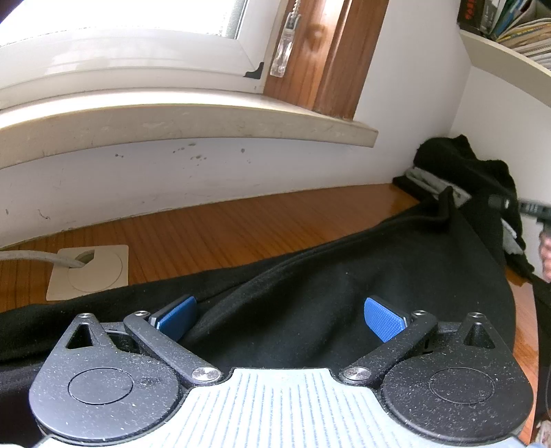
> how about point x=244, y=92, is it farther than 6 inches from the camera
Yep
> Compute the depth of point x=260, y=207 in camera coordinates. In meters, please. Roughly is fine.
Approximately 0.30 meters
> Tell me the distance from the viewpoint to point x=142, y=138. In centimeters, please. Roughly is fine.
Approximately 15 centimeters
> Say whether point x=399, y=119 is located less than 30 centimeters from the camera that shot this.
Nope
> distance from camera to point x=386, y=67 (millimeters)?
Approximately 319 millimeters
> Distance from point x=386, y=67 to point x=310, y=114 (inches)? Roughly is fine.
Approximately 8 inches
